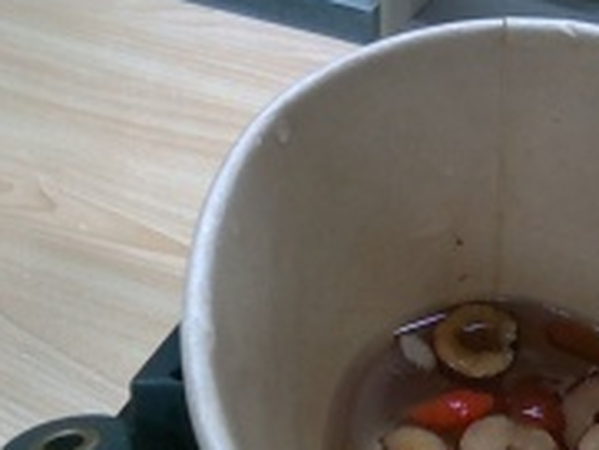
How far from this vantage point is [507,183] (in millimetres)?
116

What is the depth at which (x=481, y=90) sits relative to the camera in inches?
3.97

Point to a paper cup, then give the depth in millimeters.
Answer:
(554, 319), 133 millimeters

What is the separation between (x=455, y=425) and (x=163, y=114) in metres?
0.30

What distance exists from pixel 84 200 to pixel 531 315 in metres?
0.24

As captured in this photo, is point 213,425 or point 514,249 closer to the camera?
point 213,425

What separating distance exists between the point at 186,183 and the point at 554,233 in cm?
23.9

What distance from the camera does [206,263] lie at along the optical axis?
7.6cm

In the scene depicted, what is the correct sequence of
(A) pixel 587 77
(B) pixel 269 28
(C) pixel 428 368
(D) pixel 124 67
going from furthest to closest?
(B) pixel 269 28 > (D) pixel 124 67 > (C) pixel 428 368 > (A) pixel 587 77

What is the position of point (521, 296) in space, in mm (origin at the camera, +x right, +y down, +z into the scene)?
(44, 14, 137)

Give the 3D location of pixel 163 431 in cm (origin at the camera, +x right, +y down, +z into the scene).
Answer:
(-1.3, 2.1, 7.7)

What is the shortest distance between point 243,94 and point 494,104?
11.84 inches

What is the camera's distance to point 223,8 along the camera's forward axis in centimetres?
179.2

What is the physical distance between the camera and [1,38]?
0.45m

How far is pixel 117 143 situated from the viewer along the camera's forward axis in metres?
0.37

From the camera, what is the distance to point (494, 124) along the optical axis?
0.348ft

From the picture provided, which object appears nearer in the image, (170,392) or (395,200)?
(170,392)

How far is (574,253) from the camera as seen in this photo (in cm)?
12.2
